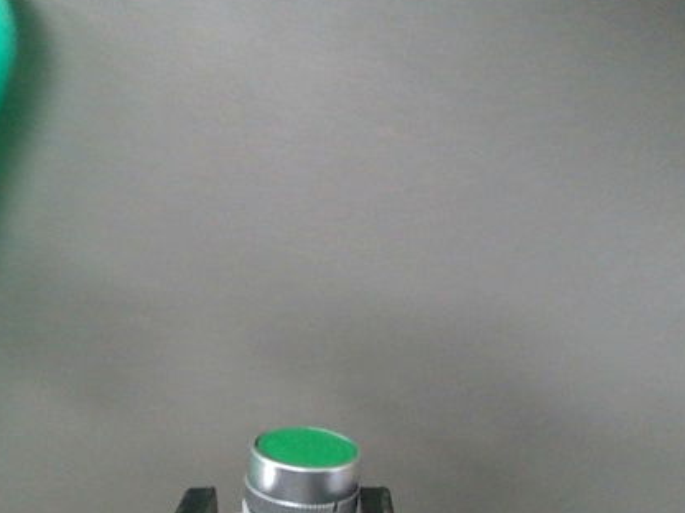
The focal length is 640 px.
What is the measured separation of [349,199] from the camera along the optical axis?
0.995 ft

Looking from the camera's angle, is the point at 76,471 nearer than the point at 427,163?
No

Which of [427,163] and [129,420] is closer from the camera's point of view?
[427,163]

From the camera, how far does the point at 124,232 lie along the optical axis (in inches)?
12.21

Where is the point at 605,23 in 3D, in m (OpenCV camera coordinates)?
(0.114, -0.101, 0.288)

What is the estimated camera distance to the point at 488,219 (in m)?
0.302

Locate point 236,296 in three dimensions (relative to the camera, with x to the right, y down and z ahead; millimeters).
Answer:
(-52, 20, 312)

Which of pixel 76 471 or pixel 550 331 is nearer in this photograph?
pixel 550 331

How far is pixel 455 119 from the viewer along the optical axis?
11.67 inches

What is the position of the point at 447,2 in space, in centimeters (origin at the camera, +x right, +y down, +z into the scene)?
(4.6, -11.1, 29.0)

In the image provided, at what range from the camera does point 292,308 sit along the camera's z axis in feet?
1.022

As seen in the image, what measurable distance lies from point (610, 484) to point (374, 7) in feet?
0.843

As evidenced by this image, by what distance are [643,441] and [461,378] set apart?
0.315ft

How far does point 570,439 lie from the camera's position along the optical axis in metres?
0.313

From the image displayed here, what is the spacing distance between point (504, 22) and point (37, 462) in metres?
0.319

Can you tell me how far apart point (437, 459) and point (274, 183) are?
0.524 ft

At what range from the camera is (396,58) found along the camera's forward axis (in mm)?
294

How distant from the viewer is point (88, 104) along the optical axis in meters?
0.303

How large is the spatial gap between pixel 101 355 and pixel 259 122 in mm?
142

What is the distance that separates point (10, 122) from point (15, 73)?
0.90 inches

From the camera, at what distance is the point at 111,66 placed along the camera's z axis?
0.984 ft
